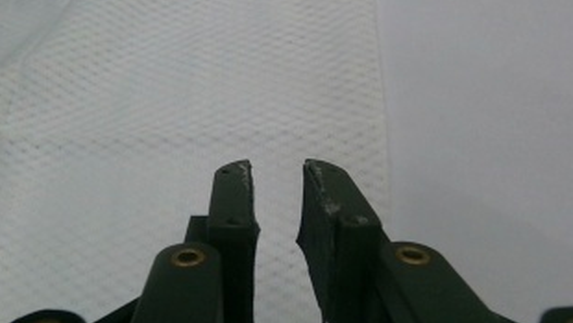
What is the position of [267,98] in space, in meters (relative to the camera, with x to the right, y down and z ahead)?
(-0.011, -0.033, 0.214)

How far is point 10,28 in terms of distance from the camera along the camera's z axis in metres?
0.27

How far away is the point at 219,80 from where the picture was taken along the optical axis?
224 mm

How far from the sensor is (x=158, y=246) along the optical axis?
0.580 ft

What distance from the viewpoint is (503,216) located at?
0.17m

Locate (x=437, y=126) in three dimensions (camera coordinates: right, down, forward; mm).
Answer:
(70, -16, 195)

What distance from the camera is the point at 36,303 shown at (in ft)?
0.56

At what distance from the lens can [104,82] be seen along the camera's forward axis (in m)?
0.23

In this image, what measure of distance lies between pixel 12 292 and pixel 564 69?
11.03 inches

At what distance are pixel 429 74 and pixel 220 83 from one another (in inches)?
4.27

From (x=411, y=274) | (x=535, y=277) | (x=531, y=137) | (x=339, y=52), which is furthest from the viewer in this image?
(x=339, y=52)

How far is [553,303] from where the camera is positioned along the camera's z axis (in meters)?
0.15

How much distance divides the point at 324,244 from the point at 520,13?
0.672 feet

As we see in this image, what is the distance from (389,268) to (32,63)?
26.8 cm

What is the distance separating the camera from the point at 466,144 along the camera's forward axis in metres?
0.19

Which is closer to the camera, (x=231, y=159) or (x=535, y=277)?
(x=535, y=277)

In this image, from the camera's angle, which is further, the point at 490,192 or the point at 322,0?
the point at 322,0
